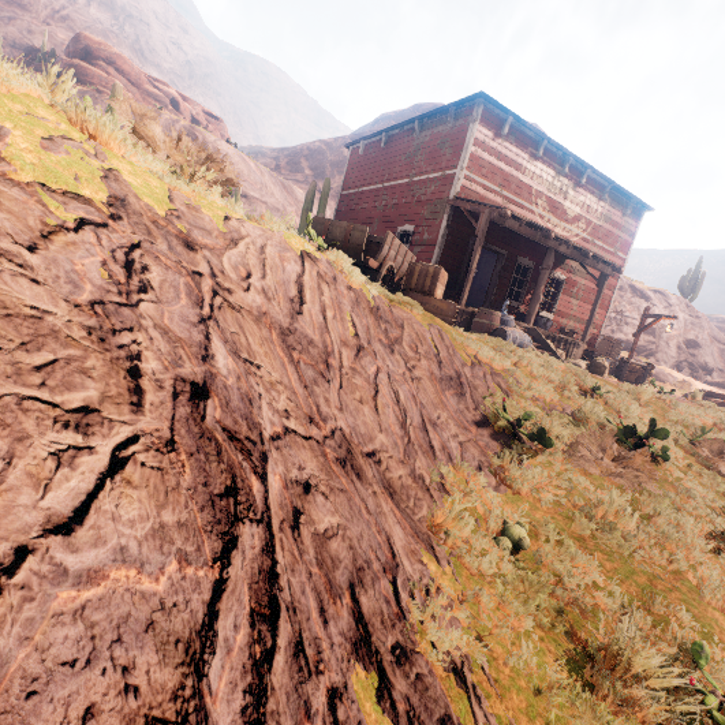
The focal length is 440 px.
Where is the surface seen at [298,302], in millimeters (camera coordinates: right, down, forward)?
(-609, -556, 4082)

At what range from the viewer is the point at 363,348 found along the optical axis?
493 cm

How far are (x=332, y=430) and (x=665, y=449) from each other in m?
6.06

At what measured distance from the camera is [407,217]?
52.0ft

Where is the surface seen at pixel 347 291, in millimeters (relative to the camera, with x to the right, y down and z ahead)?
(-194, -847, 5299)

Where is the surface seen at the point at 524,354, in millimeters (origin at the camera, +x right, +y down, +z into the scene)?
(3323, -152, 9224)

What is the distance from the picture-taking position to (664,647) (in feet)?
11.3

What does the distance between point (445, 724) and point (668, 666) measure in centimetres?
216

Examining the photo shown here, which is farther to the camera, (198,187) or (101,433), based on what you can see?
(198,187)

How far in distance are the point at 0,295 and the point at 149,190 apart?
2372mm

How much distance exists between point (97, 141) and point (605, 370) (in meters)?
15.1

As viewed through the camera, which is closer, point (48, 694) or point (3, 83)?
point (48, 694)

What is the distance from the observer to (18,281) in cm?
152

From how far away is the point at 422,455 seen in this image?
4505mm

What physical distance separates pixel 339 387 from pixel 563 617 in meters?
2.54

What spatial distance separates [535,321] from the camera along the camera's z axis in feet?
52.6

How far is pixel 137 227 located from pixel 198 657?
2460 mm

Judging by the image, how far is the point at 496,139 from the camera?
1437cm

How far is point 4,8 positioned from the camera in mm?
56467

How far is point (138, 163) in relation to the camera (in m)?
3.82

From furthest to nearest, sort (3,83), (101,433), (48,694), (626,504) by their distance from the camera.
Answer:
(626,504) > (3,83) > (101,433) > (48,694)

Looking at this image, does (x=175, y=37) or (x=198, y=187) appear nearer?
(x=198, y=187)

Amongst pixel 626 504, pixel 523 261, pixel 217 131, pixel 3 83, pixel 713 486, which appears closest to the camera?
pixel 3 83
